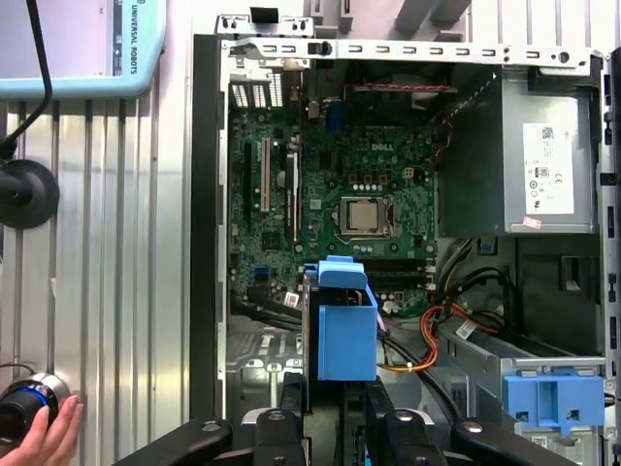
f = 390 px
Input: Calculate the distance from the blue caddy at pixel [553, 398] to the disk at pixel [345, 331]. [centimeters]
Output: 27.8cm
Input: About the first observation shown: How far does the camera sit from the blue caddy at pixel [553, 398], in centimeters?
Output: 31.0cm
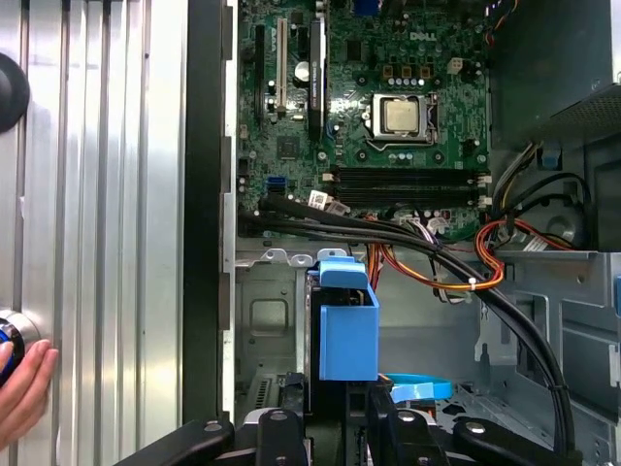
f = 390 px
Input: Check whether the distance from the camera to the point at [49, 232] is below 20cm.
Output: no
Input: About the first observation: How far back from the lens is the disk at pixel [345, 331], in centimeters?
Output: 12.9cm
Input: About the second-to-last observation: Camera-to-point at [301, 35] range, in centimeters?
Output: 34.4cm
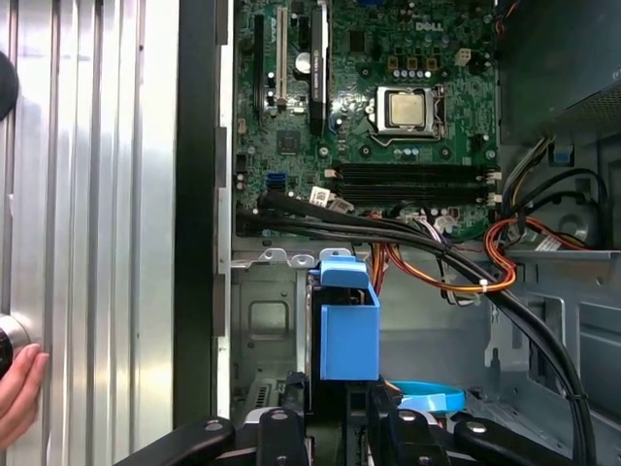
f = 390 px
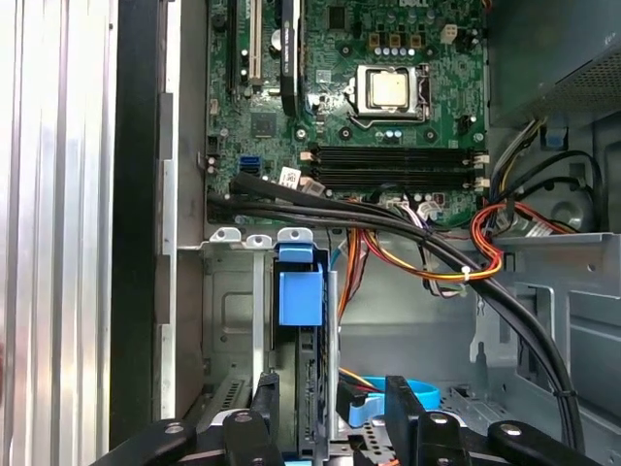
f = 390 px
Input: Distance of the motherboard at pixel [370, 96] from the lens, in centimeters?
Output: 33.2cm
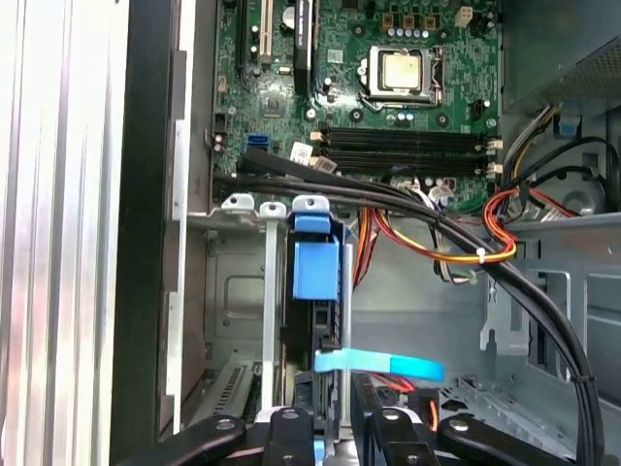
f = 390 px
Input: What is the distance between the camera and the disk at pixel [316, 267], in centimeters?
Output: 17.9cm
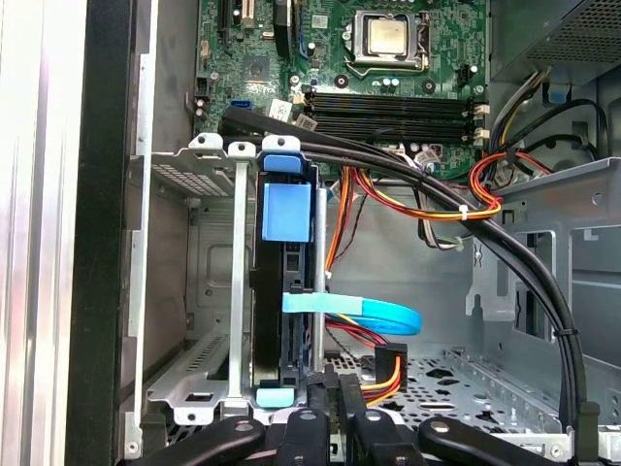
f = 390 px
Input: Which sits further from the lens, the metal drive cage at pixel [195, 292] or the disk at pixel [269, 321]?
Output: the metal drive cage
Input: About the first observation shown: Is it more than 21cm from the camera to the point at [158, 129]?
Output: yes
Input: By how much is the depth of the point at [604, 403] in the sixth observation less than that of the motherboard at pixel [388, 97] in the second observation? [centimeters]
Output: 17.6cm
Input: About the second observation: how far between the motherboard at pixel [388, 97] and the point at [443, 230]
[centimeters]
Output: 13.9cm
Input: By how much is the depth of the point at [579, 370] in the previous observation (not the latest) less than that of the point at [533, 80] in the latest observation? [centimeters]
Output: 10.7cm
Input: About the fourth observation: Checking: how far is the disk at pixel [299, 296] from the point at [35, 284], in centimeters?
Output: 28.4cm
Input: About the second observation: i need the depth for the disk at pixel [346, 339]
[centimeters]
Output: 12.7cm
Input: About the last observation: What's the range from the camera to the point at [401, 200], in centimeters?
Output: 33.5cm
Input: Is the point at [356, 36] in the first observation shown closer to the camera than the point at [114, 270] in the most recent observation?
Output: no
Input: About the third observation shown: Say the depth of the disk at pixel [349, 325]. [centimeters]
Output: 12.9cm
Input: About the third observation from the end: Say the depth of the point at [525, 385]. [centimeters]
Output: 28.2cm
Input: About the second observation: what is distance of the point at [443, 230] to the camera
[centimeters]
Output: 36.6cm
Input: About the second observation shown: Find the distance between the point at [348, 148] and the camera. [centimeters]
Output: 37.1cm
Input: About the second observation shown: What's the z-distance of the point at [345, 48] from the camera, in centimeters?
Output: 37.5cm
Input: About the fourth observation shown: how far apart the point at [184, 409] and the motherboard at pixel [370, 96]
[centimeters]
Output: 28.6cm
